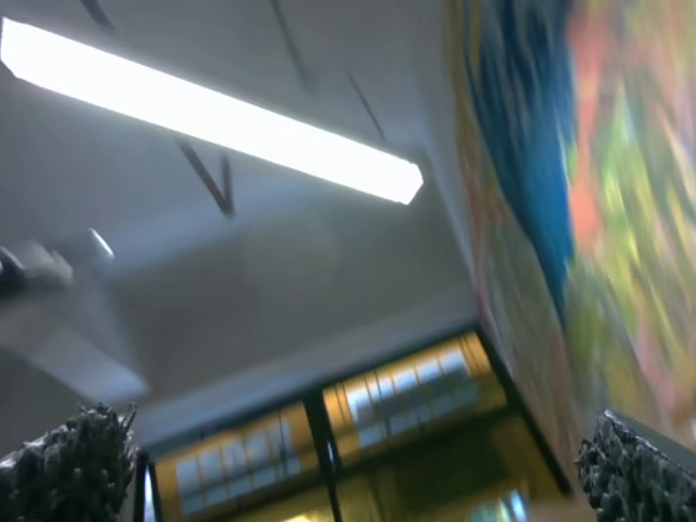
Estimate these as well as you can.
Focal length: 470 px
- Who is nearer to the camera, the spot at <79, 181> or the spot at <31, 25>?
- The spot at <31, 25>.
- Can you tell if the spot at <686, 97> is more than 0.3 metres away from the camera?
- Yes.
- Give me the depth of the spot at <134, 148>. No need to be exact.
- About 2.2 metres.
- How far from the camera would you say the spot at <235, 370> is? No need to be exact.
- About 3.4 metres.
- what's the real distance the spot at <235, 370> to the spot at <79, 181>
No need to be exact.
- About 1.7 metres.
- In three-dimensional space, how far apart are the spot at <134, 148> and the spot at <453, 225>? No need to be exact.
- About 1.9 metres.
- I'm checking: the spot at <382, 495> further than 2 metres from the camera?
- Yes.
